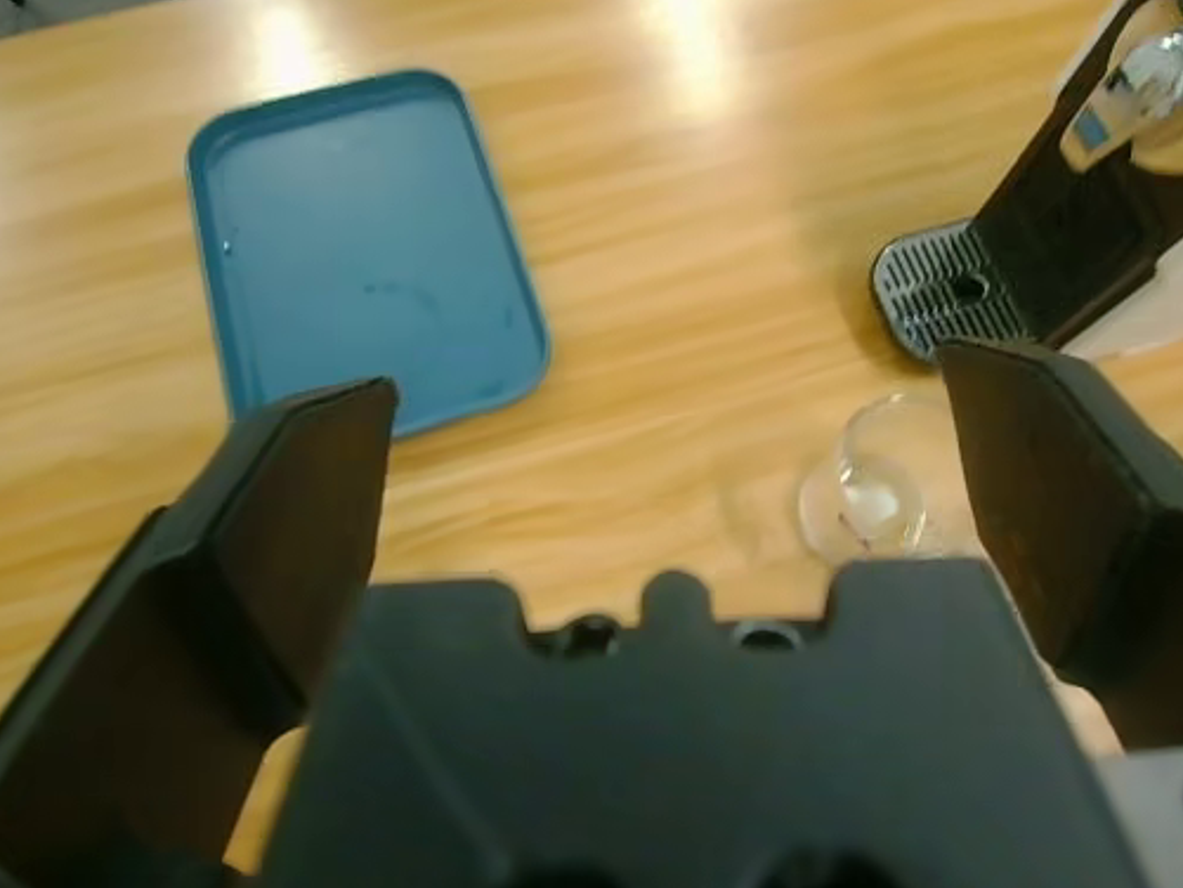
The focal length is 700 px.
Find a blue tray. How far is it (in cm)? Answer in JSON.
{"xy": [360, 253], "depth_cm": 41.3}
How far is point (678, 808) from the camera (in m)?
0.043
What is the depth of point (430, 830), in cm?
4.3
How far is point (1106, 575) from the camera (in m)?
0.078
